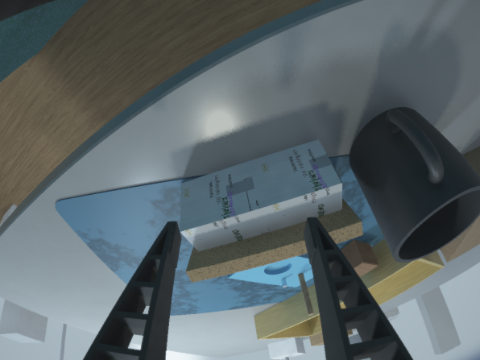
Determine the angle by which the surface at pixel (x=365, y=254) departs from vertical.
Around 0 degrees.
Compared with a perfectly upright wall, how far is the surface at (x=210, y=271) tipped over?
Around 63 degrees.
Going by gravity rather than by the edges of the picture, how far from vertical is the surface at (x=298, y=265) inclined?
Around 90 degrees.
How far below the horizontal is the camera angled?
Around 45 degrees.
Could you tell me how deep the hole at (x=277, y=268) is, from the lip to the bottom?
Around 0.3 inches.
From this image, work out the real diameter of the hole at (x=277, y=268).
Around 1.5 inches.
